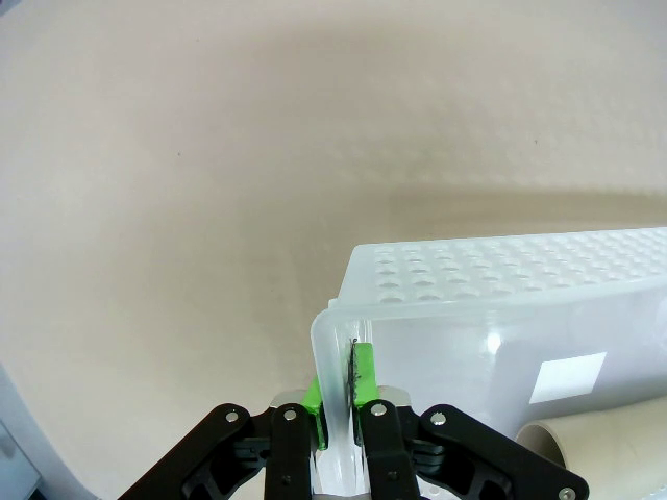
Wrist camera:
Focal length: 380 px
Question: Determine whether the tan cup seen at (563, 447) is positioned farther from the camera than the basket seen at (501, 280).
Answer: Yes.

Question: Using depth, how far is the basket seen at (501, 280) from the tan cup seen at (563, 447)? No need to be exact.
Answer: 13 cm.

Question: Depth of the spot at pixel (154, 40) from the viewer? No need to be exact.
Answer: 16 cm.

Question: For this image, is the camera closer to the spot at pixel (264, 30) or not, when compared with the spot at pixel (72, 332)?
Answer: Yes.

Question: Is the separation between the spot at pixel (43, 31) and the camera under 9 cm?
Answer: No.

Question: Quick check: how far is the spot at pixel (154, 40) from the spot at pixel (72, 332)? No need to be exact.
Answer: 24 cm.

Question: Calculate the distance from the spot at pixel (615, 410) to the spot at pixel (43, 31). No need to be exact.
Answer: 44 cm.

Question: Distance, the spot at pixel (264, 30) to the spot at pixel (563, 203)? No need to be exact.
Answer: 17 cm.

